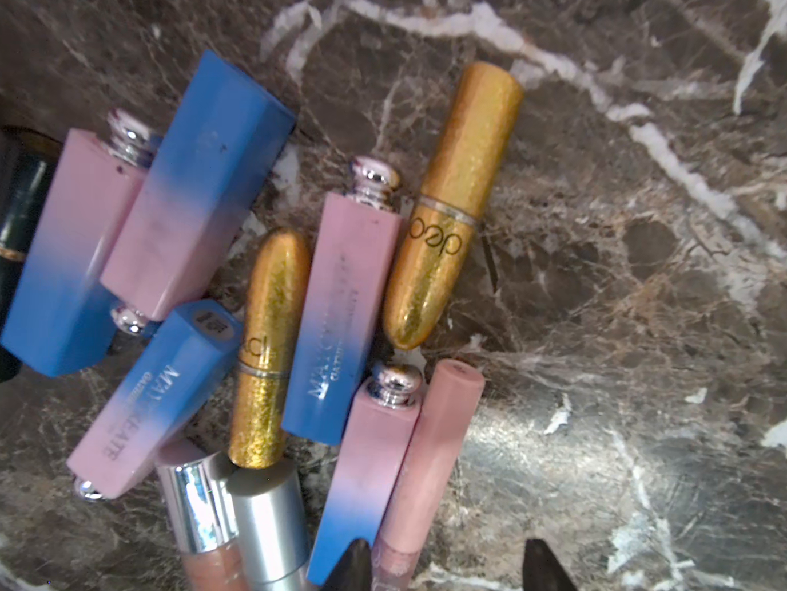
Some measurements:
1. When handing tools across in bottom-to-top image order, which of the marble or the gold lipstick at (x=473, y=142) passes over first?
the marble
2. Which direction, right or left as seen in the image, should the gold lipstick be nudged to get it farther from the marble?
left
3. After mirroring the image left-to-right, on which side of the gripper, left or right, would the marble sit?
left
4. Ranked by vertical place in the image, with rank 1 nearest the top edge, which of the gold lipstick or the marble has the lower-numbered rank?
the gold lipstick
